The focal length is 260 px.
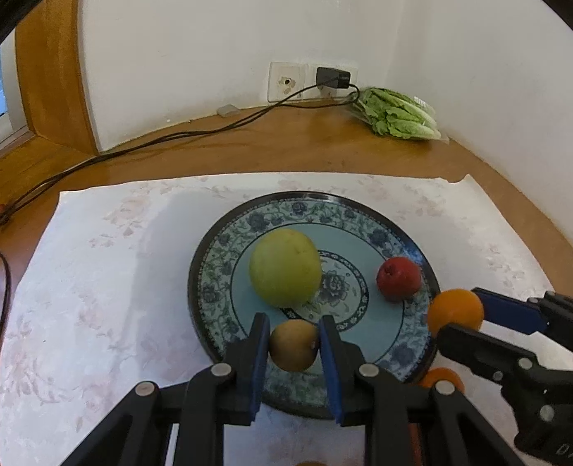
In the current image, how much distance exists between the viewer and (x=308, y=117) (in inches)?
17.35

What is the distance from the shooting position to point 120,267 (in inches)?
6.54

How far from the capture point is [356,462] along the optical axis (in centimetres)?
9.2

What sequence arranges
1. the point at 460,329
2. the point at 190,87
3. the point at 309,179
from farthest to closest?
the point at 190,87 → the point at 309,179 → the point at 460,329

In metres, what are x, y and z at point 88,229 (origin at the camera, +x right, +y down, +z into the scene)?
(-0.191, -0.008, 0.190)

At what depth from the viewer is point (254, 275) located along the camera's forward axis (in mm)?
144

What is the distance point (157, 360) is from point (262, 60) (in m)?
0.488

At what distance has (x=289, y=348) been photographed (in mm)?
101

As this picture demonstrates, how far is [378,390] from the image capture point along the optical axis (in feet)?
0.203

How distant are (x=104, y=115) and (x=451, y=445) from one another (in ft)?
1.521

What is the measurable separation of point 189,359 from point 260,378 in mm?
68

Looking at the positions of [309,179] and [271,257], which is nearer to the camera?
[271,257]

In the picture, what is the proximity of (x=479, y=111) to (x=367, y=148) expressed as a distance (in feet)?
1.346

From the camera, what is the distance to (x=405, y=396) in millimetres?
62

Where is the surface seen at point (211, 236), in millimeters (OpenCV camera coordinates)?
(-52, 2, 172)

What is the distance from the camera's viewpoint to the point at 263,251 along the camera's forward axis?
0.465ft

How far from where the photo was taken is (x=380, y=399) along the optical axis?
0.190 ft

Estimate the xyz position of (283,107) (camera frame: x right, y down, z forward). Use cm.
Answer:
(-0.6, -25.2, 46.5)

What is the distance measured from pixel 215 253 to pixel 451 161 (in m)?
0.483

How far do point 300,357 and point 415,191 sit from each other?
0.881ft

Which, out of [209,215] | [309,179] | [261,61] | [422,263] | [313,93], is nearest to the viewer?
[422,263]

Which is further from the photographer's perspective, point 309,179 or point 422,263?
point 309,179

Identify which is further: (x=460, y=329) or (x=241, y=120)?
(x=241, y=120)
